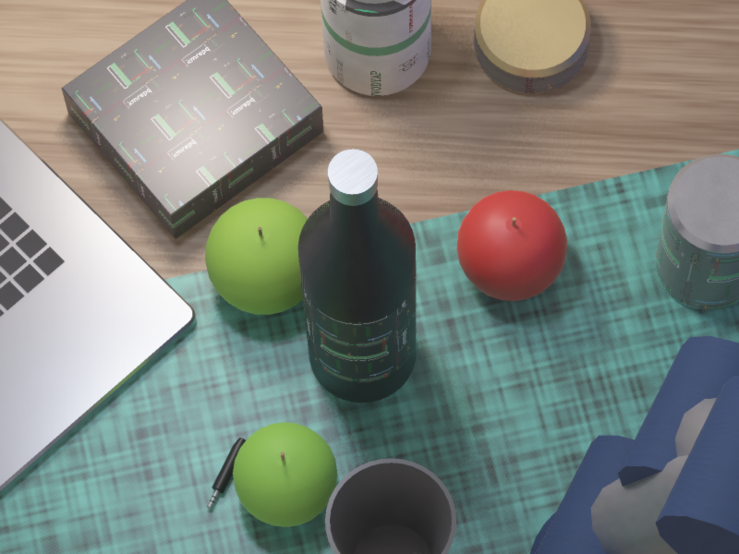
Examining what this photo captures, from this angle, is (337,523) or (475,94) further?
(475,94)

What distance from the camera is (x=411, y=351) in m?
1.883

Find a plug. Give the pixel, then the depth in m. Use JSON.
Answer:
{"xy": [225, 472], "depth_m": 1.885}

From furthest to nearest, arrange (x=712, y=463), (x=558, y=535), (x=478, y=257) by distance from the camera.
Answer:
(x=478, y=257)
(x=558, y=535)
(x=712, y=463)

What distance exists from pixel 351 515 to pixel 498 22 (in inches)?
15.55

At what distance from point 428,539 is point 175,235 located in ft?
0.959

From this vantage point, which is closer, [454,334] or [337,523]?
[337,523]

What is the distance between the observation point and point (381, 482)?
181.7cm

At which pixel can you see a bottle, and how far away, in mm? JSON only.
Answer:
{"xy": [358, 285], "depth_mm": 1732}

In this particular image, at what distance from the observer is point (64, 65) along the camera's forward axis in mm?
2021

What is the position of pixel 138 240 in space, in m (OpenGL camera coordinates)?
(-0.167, 0.026, -1.965)

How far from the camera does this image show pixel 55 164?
6.528 feet

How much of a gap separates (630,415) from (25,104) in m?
0.500

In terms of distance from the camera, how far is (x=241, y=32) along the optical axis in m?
1.981

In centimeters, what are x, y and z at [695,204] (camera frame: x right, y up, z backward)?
(22.0, 4.9, -184.8)

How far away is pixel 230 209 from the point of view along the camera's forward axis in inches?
75.21

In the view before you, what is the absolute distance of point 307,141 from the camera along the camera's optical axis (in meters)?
1.989

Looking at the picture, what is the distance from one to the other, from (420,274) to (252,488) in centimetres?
21.9

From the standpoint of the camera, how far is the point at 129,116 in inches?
77.01
